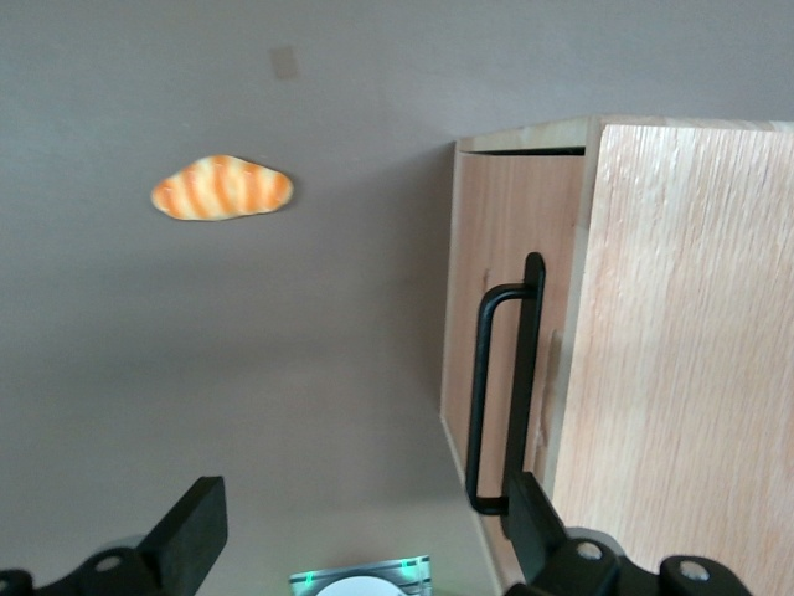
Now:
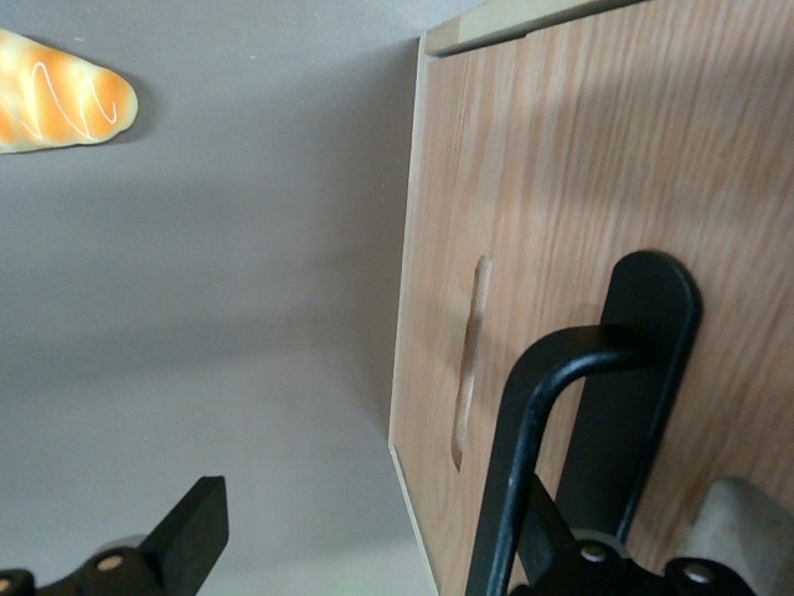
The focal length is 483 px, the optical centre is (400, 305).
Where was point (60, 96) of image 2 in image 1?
[255, 188]
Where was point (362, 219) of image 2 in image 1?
[421, 254]
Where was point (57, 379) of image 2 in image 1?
[229, 357]
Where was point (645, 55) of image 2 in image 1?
[531, 175]
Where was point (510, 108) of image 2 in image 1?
[495, 190]
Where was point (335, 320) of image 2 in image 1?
[403, 322]
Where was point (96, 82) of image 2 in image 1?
[273, 180]
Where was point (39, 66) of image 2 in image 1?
[246, 173]
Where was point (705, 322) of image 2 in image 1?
[547, 277]
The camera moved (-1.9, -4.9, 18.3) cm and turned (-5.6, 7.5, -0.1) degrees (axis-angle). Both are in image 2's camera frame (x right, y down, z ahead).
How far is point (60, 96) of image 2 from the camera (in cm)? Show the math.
Match in image 1: (255, 188)
Lens distortion: small
Without the rotation = (255, 188) rotated by (5.6, -7.5, 0.1) degrees = (177, 129)
Disparity in x = 177 - 60 = 117 px
Pixels from centre = 177 - 400 = -223 px
Depth = (focal length · move right - pixels from centre · move ahead) / disparity = (483 · (-1.9) - (-223) · 18.3) / 117 = (-917.7 - (-4080.9)) / 117 = 3163.2 / 117 = 27.0 cm
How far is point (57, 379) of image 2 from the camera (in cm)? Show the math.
Match in image 1: (229, 357)
Lens distortion: small
Without the rotation = (229, 357) rotated by (5.6, -7.5, 0.1) degrees = (155, 311)
Disparity in x = 155 - 57 = 98 px
Pixels from centre = 155 - 400 = -245 px
Depth = (focal length · move right - pixels from centre · move ahead) / disparity = (483 · (-1.9) - (-245) · 18.3) / 98 = (-917.7 - (-4483.5)) / 98 = 3565.8 / 98 = 36.4 cm
